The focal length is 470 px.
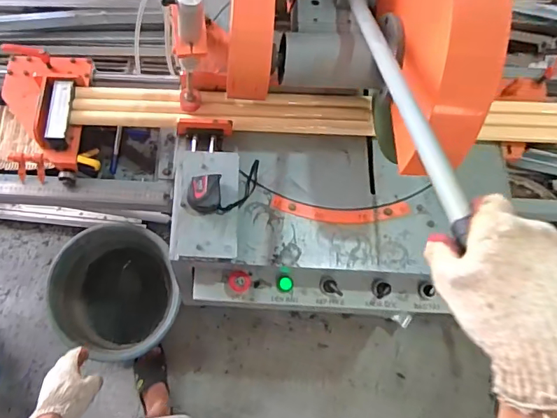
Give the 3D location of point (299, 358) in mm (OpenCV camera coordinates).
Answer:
(53, 477, 1544)

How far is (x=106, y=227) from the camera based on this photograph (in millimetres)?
1470

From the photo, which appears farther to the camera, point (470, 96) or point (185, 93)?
point (185, 93)

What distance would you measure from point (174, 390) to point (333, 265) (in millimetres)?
839

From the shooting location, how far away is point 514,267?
32.8cm

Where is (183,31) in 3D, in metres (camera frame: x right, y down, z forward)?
(-0.145, -0.268, 0.690)

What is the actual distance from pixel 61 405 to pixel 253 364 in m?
0.943

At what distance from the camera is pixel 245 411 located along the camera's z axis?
1.466 m

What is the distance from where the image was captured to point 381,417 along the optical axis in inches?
59.69

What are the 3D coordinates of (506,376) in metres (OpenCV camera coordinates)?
(0.130, 0.098, 0.311)

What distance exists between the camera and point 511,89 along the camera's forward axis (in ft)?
3.441

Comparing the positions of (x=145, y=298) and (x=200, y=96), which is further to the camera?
(x=145, y=298)

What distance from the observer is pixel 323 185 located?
928mm

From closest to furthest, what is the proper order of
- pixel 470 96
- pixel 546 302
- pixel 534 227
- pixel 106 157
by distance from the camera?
pixel 546 302 < pixel 534 227 < pixel 470 96 < pixel 106 157

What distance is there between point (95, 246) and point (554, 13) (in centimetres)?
169.4

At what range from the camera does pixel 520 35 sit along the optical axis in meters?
1.798

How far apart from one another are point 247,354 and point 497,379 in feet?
4.132

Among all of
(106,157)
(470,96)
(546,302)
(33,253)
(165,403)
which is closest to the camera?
(546,302)

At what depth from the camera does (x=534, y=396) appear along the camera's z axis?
11.83 inches

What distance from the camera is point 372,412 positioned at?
1.522 m

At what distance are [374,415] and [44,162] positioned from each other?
1.221m

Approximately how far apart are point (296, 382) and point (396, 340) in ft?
1.112

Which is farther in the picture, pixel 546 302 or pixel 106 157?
pixel 106 157
